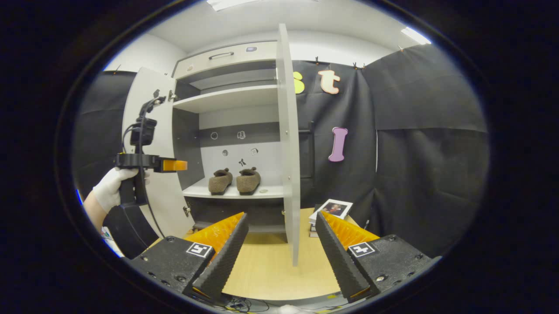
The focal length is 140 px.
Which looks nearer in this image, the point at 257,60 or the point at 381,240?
the point at 381,240

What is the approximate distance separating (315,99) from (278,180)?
0.773 meters

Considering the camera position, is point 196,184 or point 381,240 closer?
point 381,240

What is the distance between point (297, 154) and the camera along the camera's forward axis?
9.31 inches

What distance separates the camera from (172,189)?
0.434 metres

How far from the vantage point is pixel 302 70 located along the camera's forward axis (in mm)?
954

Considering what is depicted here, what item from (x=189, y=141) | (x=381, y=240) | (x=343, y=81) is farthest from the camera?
(x=343, y=81)

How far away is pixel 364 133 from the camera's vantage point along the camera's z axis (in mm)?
970

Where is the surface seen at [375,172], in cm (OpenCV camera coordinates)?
(82.1, 11.5, 99.8)

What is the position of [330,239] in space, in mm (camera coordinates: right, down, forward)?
(40, 73, 91)

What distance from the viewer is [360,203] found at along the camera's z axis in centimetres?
105.5

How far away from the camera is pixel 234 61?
1.374 ft

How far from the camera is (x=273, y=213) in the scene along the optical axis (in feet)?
2.217

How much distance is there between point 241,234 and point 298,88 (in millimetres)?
1145

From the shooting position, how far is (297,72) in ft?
3.117

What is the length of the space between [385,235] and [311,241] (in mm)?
861

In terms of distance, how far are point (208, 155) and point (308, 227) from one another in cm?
75.3

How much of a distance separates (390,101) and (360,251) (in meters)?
1.172

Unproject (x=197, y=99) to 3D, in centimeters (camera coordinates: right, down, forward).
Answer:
(-33.9, -28.2, 45.0)

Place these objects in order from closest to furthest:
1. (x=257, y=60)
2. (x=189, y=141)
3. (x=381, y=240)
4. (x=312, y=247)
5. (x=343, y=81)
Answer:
(x=381, y=240) < (x=257, y=60) < (x=312, y=247) < (x=189, y=141) < (x=343, y=81)

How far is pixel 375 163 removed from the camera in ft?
3.236

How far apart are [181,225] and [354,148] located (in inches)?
48.85

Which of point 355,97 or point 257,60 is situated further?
point 355,97
